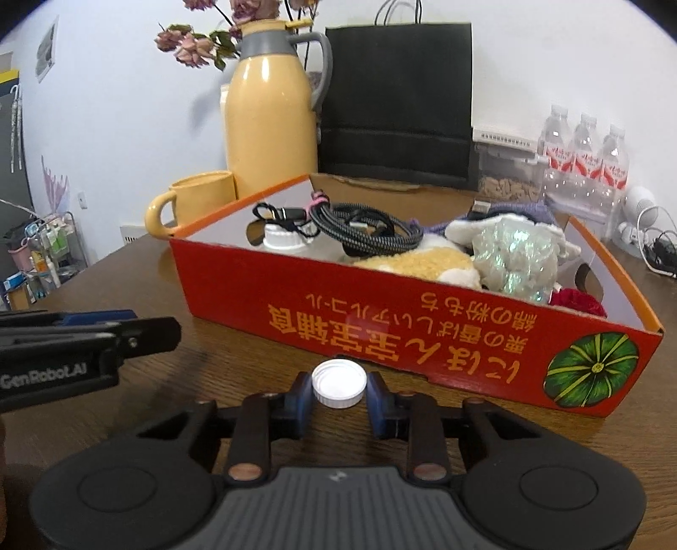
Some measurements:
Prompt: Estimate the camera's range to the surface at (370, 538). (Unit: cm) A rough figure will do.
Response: 4

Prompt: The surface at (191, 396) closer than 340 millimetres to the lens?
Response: Yep

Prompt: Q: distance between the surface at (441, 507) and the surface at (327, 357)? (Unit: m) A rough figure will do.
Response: 0.16

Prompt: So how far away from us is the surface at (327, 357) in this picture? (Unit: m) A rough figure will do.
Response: 0.20

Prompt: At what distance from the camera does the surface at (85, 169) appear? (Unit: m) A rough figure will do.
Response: 0.97

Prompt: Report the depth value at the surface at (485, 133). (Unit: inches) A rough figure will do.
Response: 14

